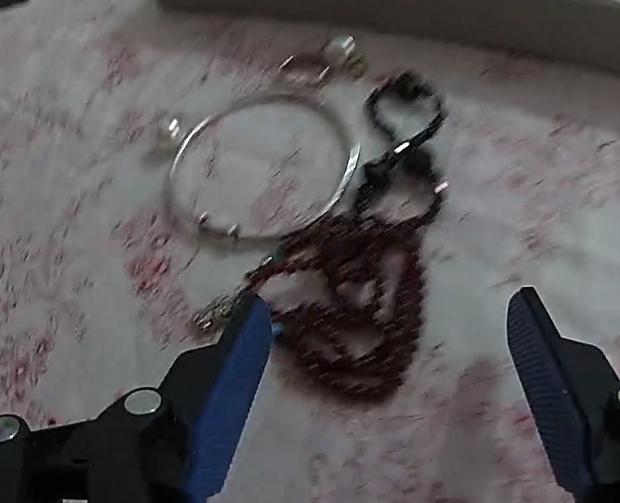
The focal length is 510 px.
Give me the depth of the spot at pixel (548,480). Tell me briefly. The spot at pixel (548,480) is at a depth of 4.2 inches.
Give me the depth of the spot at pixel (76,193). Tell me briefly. The spot at pixel (76,193) is at a depth of 7.5 inches.
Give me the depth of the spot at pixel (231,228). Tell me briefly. The spot at pixel (231,228) is at a depth of 6.5 inches.
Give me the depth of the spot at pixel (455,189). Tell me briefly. The spot at pixel (455,189) is at a depth of 6.1 inches.
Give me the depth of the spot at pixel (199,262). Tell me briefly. The spot at pixel (199,262) is at a depth of 6.4 inches.
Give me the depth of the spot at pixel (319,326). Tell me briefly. The spot at pixel (319,326) is at a depth of 5.5 inches.
